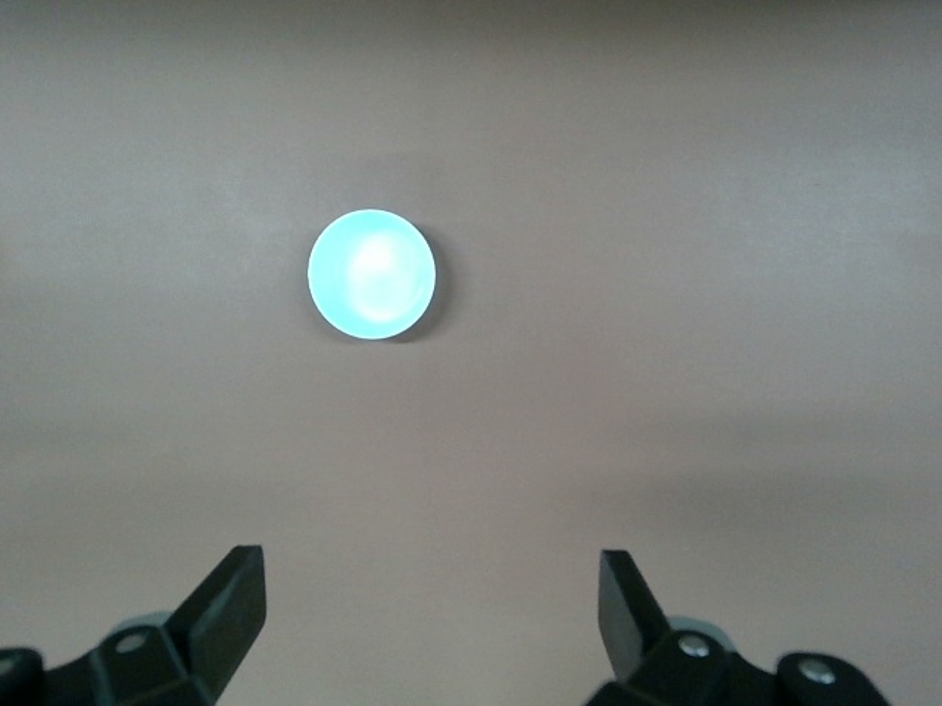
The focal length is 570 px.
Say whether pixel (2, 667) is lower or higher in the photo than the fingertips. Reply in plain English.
In the photo, pixel (2, 667) appears lower than the fingertips.

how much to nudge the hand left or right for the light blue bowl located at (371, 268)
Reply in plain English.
The off-center distance of the light blue bowl located at (371, 268) from the gripper centerline is 87 millimetres left.

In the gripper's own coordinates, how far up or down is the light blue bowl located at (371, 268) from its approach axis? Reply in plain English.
The TCP, moving up or down in the tool frame to center on the light blue bowl located at (371, 268), needs to go 98 millimetres up.

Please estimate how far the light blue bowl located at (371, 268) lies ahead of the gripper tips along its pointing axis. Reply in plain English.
Only counting the approach direction, the light blue bowl located at (371, 268) is forward of the fingertip plane by 413 millimetres.

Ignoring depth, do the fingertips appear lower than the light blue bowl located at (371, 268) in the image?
Yes.

